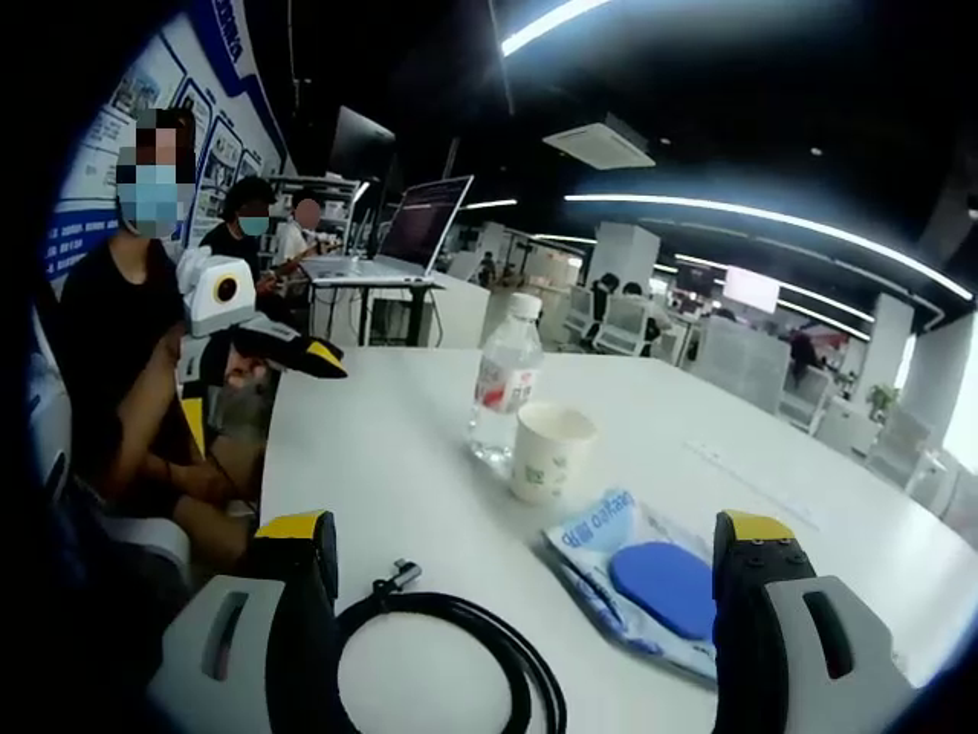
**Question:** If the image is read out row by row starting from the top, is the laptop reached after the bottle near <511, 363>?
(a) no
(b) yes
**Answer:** a

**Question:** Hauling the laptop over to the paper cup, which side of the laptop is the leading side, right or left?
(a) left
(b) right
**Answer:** b

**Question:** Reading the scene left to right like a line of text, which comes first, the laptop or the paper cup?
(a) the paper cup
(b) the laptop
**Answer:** b

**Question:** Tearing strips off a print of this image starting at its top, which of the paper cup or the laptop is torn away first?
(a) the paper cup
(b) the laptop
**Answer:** b

